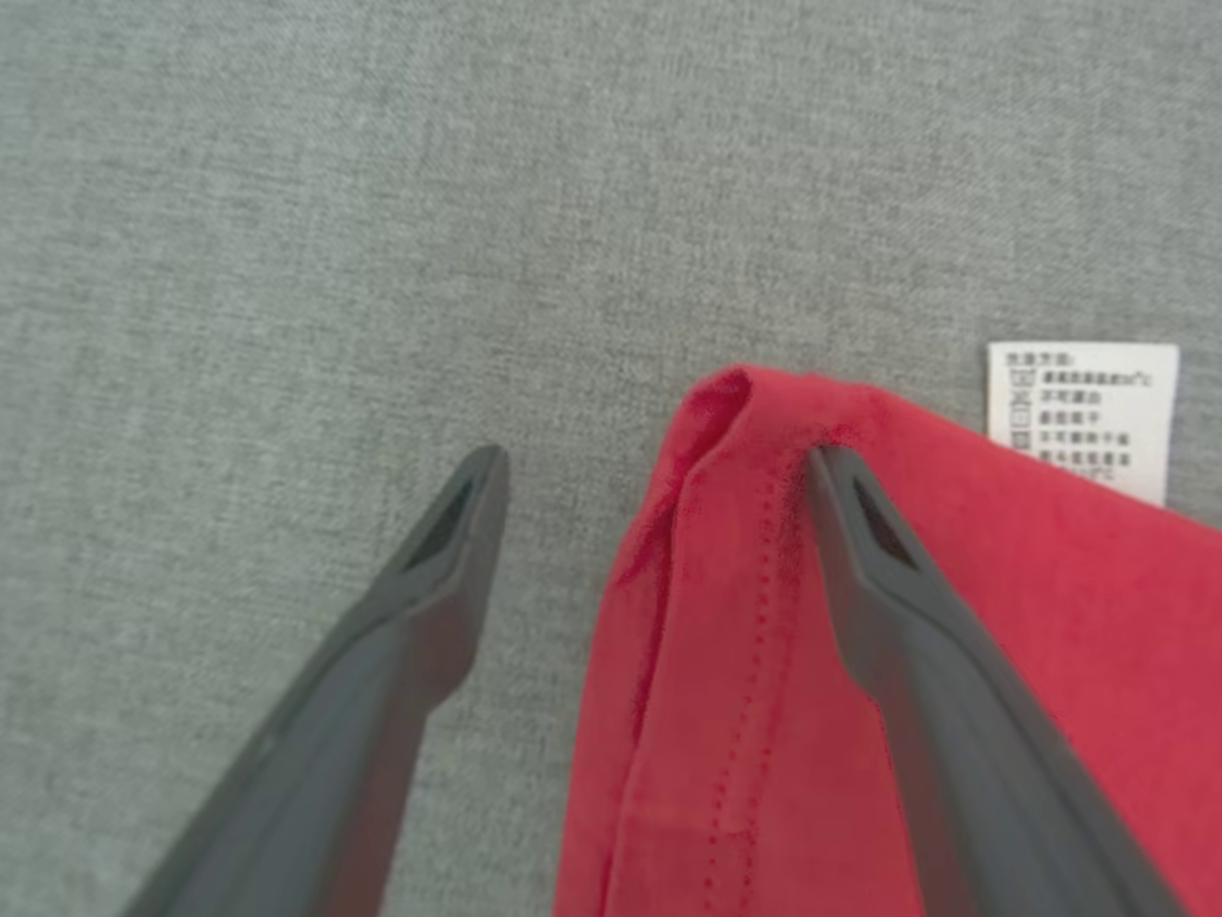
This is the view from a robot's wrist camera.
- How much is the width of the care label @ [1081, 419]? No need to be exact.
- roughly 2 cm
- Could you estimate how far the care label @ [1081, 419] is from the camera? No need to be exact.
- roughly 10 cm
